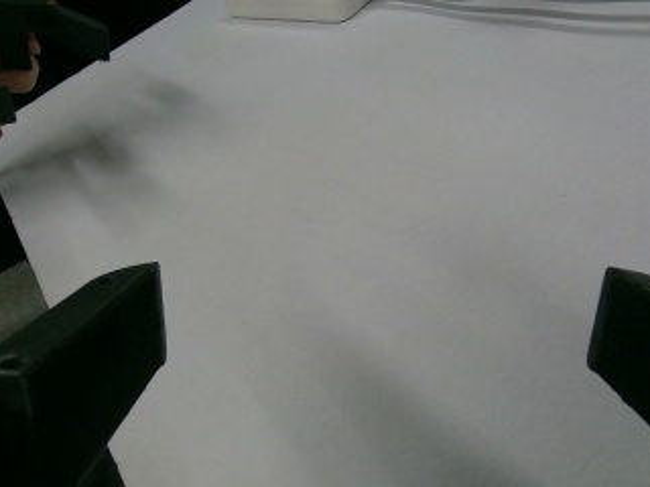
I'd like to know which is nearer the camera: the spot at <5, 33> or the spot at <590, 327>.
The spot at <590, 327>
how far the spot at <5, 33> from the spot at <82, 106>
Approximately 14.5 cm
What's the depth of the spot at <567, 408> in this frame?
Approximately 13.6 cm
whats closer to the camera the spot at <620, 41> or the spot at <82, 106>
The spot at <620, 41>
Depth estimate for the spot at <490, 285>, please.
Approximately 17.1 cm
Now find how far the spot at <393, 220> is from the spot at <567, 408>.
Approximately 10.5 cm
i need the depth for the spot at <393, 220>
Approximately 20.8 cm
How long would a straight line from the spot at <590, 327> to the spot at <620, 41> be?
Approximately 17.5 cm
